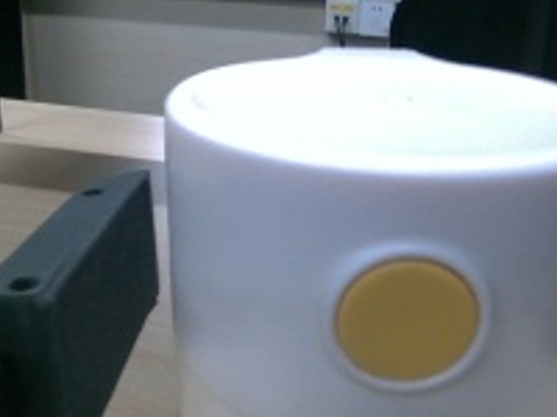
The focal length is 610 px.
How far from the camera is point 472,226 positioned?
68mm

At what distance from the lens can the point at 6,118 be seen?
0.566 m

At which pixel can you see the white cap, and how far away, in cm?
(388, 184), 6.4 cm

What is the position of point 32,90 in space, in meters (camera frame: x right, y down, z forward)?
(-0.740, -0.359, 1.843)

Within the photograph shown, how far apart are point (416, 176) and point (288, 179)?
14mm

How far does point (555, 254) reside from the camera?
0.071 meters

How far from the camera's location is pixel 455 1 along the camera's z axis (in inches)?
33.20

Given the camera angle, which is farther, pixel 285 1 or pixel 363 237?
pixel 285 1

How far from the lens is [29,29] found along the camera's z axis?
1.772 meters

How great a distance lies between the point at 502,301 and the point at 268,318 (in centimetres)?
3.7

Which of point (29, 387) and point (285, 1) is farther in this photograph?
point (285, 1)

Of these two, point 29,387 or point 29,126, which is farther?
point 29,126

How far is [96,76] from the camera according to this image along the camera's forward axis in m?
1.775

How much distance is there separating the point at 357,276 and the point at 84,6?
5.976 ft

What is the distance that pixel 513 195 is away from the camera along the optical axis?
67mm

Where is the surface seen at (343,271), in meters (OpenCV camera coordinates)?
(0.007, 0.007, 0.067)

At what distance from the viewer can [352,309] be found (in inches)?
2.70

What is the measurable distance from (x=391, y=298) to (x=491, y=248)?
0.023m
